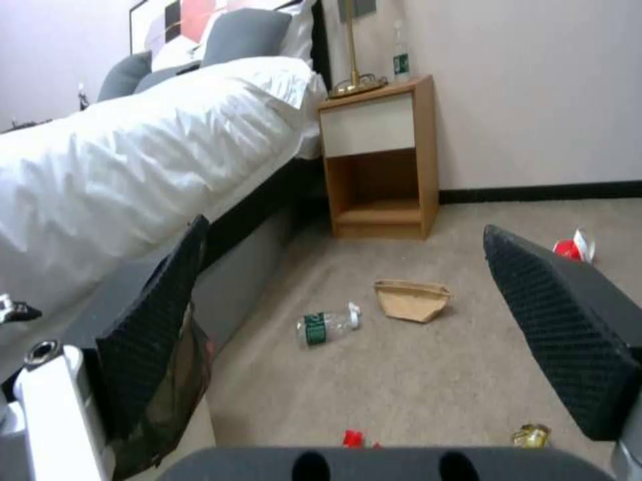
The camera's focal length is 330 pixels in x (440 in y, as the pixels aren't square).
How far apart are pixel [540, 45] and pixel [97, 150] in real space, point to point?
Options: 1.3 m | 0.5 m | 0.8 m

1.3 m

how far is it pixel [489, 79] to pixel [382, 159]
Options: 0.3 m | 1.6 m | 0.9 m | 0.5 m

0.5 m

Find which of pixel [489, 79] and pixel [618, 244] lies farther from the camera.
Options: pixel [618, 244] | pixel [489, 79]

pixel [489, 79]

